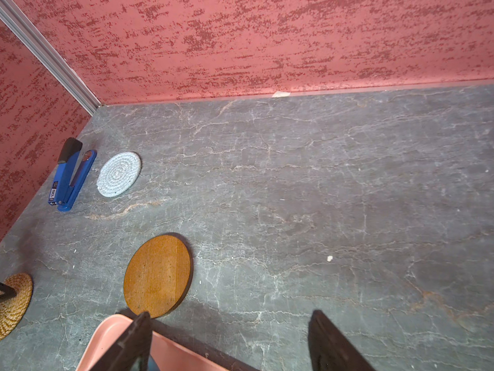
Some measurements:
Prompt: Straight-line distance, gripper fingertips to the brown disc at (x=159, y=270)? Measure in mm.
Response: 262 mm.

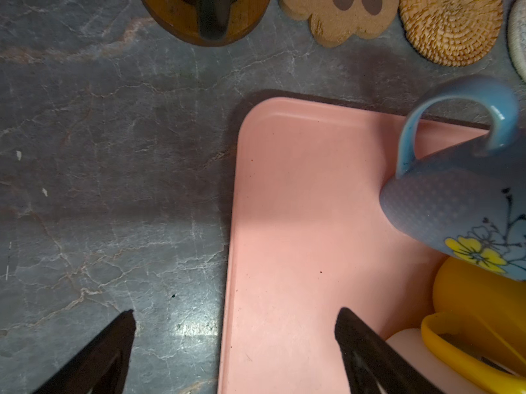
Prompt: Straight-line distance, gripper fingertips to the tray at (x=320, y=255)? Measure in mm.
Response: 116 mm.

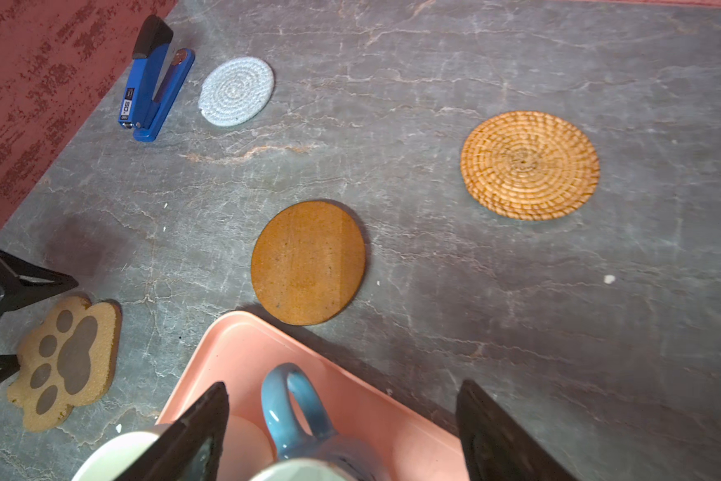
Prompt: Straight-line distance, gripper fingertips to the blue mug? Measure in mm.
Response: 57 mm.

